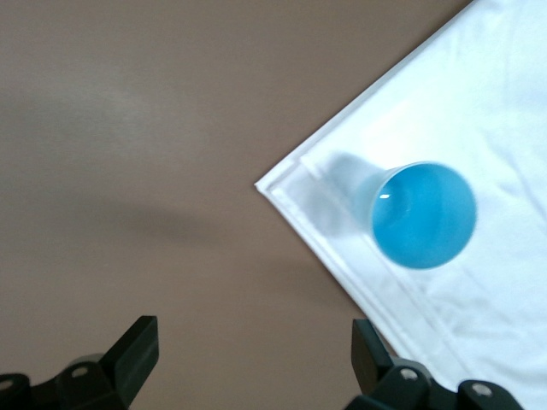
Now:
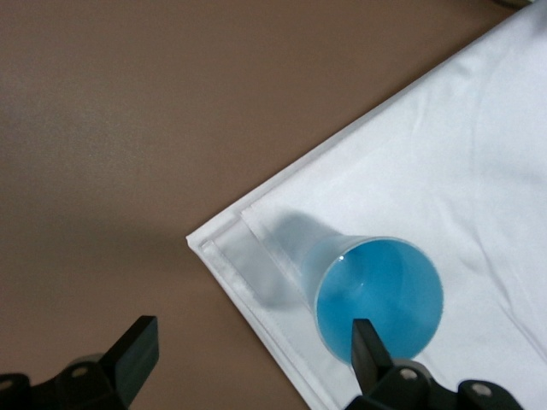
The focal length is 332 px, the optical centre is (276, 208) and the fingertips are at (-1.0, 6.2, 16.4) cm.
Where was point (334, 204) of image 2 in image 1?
[379, 144]
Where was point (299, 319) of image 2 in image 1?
[355, 244]
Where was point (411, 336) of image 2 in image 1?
[450, 246]
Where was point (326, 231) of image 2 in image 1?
[372, 168]
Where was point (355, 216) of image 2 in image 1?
[397, 153]
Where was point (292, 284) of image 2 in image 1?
[347, 215]
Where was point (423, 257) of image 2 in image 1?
[458, 177]
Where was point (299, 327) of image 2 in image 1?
[355, 251]
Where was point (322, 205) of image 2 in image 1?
[368, 145]
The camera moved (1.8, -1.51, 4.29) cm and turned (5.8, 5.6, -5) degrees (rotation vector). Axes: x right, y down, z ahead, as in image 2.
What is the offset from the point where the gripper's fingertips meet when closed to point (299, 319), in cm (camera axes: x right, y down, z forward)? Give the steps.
Same point in image 1: (355, 244)
Lens distortion: small
With the camera's turn undone = (355, 244) rotated by (-5.8, -5.6, 5) degrees = (318, 283)
Shift in y = 283 - 319 = -36 px
Pixels from centre = 283 - 208 = 75 px
Depth = (focal length · move down - pixels from centre · move ahead) / shift = (332 · (-1.51) - 75 · 4.29) / (-36) = (-501.32 - 321.75) / (-36) = -823.07 / (-36) = 22.9 cm
Right of the camera = (x - centre x) · depth / focal length = (299 - 276) · 22.9 / 332 = 1.6 cm
Down from the camera = (y - centre y) · depth / focal length = (319 - 208) · 22.9 / 332 = 7.7 cm
From the fingertips = (right, down, depth) - fingertips = (1.6, 7.7, 22.9) - (-1.0, 6.2, 16.4) = (2.6, 1.5, 6.5) cm
Between the fingers? no
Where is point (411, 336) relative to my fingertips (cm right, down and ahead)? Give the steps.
Same point in image 1: (450, 246)
Lens distortion: small
With the camera's turn undone = (450, 246) rotated by (-5.8, -5.6, 5) degrees = (408, 291)
Shift in y = 291 - 336 = -45 px
Pixels from centre = 291 - 208 = 83 px
Depth = (focal length · move down - pixels from centre · move ahead) / shift = (332 · (-1.51) - 83 · 4.29) / (-45) = (-501.32 - 356.07) / (-45) = -857.39 / (-45) = 19.1 cm
Right of the camera = (x - centre x) · depth / focal length = (411 - 276) · 19.1 / 332 = 7.8 cm
Down from the camera = (y - centre y) · depth / focal length = (336 - 208) · 19.1 / 332 = 7.4 cm
From the fingertips = (right, down, depth) - fingertips = (7.8, 7.4, 19.1) - (-1.0, 6.2, 16.4) = (8.8, 1.2, 2.7) cm
Between the fingers? no
